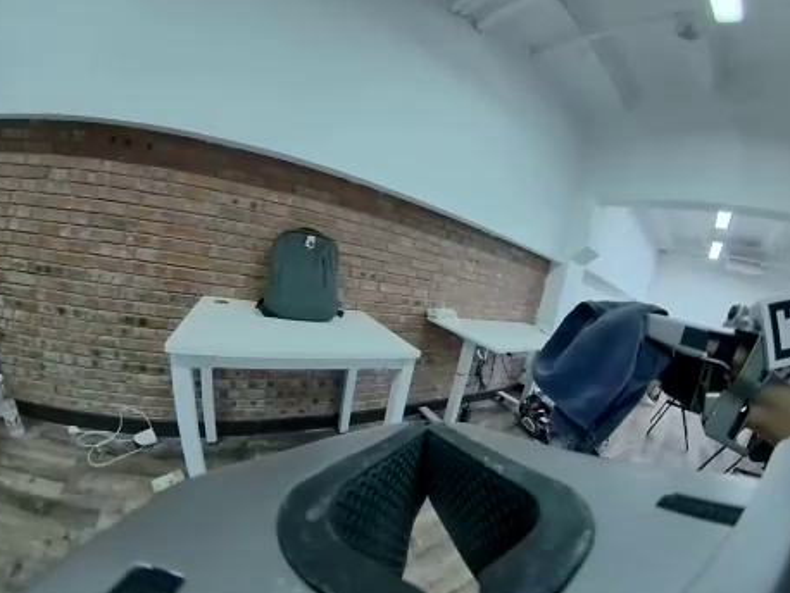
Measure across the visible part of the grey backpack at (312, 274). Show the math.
Real size ~ 27.6 cm
Edges: (270, 272), (337, 276)
Size in the image = sqrt((337 - 270)**2 + (276 - 272)**2) = 67 px
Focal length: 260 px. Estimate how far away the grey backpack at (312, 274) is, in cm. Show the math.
Depth = focal length * real size / size in the image = 260 * 27.6 / 67 = 107.1 cm
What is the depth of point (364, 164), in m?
1.131
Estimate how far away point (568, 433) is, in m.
0.265
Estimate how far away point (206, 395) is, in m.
0.991
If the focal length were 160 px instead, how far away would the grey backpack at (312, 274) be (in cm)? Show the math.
Depth = focal length * real size / size in the image = 160 * 27.6 / 67 = 65.9 cm
